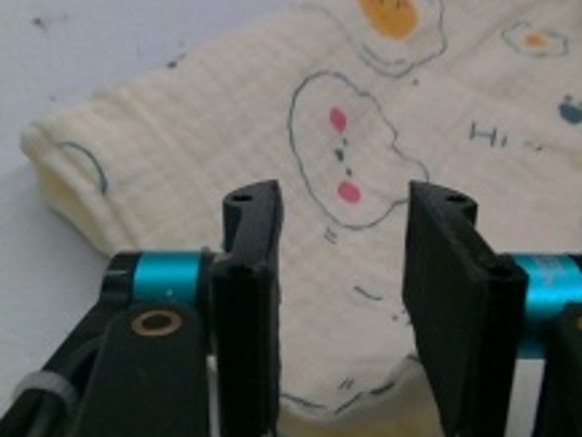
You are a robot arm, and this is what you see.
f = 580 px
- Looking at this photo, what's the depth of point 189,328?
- Roughly 6.8 centimeters.
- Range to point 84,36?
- Roughly 21.3 centimeters.
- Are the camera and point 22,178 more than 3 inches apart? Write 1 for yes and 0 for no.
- 1
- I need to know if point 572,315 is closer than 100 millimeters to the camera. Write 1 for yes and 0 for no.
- 1
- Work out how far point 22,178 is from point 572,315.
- Roughly 14.5 centimeters.
